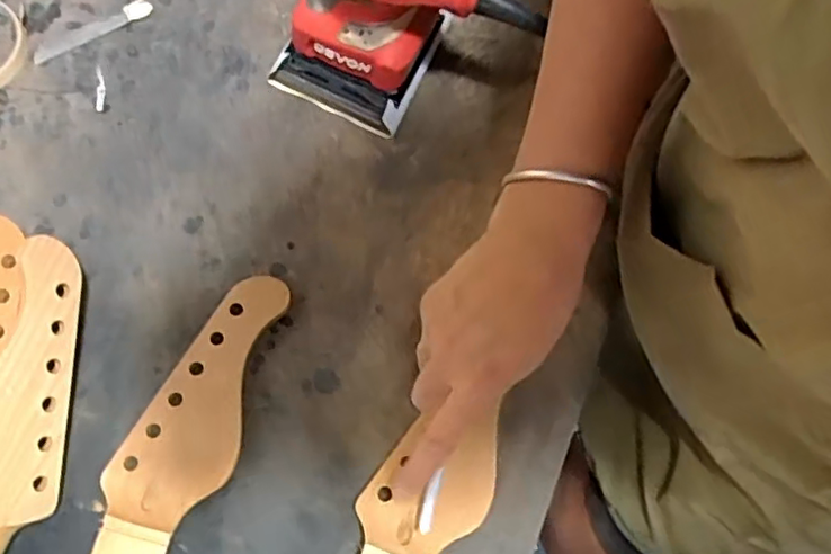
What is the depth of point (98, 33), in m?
0.552
